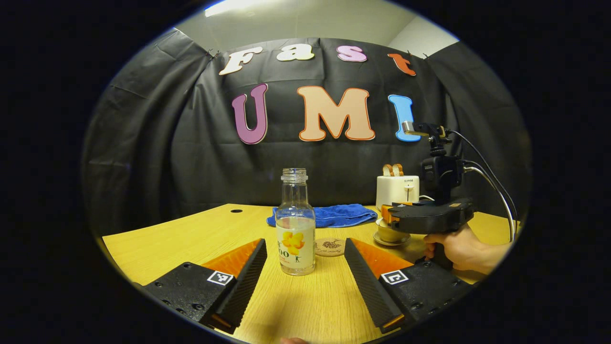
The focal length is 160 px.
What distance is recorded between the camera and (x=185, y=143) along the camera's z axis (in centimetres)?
65.7

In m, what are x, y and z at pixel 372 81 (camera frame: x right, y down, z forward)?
(0.355, -0.559, 0.607)

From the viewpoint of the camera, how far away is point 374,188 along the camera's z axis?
25.31 inches

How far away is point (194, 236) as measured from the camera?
0.305m

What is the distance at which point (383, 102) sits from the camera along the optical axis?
1.965ft

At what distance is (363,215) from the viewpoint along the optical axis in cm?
45.3

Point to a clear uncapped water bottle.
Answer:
[296, 224]

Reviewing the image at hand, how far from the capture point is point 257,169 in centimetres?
67.4

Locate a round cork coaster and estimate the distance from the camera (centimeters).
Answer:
(330, 247), 29.7 centimeters

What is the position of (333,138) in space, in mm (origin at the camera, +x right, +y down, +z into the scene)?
(126, -181, 634)

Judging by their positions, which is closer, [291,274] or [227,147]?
[291,274]

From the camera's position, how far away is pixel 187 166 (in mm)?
663

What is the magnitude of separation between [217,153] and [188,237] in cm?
50.5

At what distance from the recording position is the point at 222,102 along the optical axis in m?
0.658

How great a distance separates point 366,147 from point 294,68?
0.612 metres

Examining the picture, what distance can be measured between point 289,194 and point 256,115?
23.48 inches

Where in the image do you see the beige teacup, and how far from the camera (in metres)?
[390,234], 0.264 metres

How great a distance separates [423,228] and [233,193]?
74.3 cm

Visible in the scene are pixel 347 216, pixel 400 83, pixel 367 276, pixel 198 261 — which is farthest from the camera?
pixel 400 83
